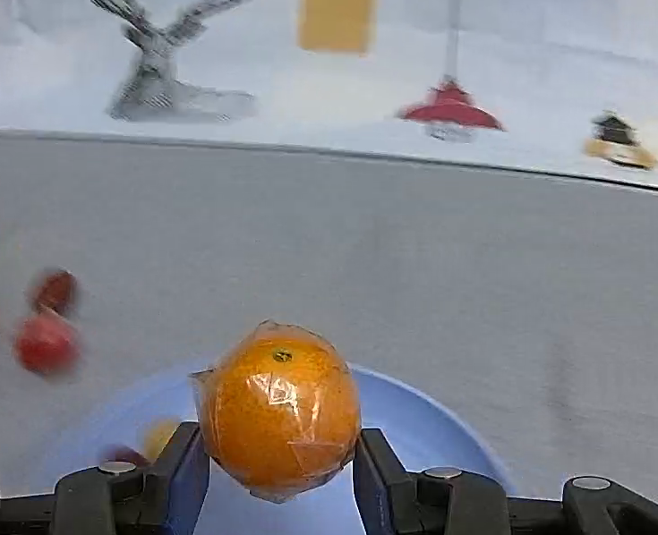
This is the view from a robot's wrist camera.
(1) Point to a pale blue bowl, then give the depth in mm. It may not be in the frame, in which case answer "can't see it".
Solution: (x=431, y=428), 282 mm
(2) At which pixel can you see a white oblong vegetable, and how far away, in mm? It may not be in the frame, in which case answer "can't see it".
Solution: can't see it
(3) Compute the norm of the vector from the wrapped orange at (x=279, y=415) to the spot at (x=597, y=349). A rough figure will do. It may not be in the frame, in which case answer "can't see it".
Solution: 262 mm
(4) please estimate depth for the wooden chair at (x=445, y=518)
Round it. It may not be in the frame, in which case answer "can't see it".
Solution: can't see it
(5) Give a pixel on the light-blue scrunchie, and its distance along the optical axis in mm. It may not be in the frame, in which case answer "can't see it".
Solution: can't see it
